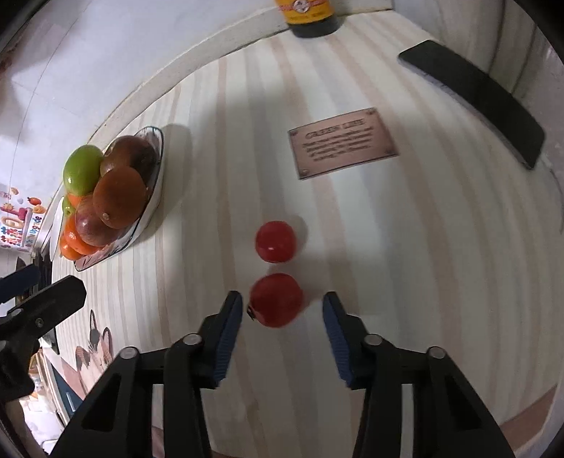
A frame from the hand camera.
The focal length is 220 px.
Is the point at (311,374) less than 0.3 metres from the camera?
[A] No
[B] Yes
[B] Yes
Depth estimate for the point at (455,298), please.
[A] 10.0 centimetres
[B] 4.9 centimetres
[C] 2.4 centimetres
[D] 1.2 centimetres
[A] 10.0 centimetres
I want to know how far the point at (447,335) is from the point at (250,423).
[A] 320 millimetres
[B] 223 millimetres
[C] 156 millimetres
[C] 156 millimetres
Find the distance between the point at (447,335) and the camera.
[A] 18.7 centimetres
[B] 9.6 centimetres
[B] 9.6 centimetres
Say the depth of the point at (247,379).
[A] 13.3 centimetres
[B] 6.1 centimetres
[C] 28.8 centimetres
[A] 13.3 centimetres
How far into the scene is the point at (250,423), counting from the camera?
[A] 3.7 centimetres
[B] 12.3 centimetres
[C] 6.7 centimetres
[B] 12.3 centimetres
